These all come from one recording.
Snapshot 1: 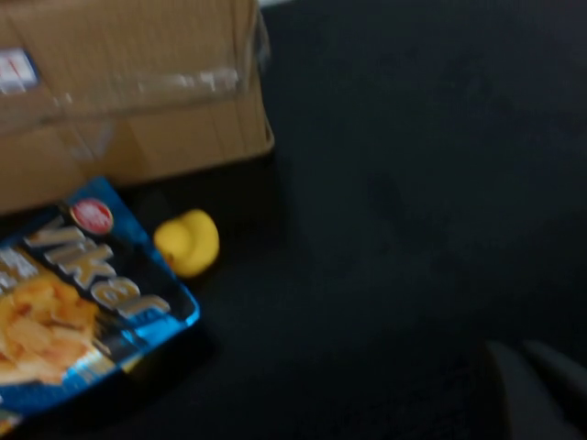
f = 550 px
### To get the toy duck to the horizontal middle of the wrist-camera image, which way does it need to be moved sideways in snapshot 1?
Right

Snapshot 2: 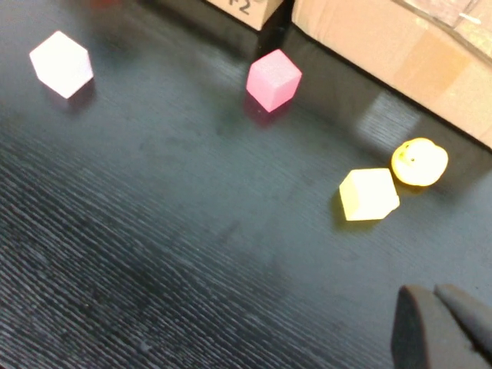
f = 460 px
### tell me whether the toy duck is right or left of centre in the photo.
Right

